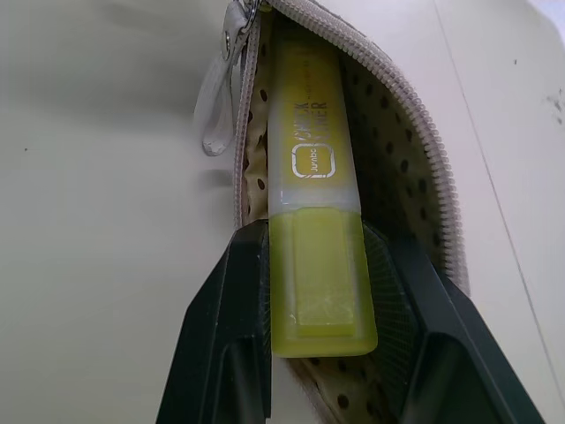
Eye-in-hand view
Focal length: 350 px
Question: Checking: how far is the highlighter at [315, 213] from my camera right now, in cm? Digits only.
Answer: 9

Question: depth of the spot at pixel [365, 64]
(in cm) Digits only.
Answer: 9

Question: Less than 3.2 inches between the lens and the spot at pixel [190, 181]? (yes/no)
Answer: no

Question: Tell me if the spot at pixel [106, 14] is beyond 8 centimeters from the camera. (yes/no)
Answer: yes

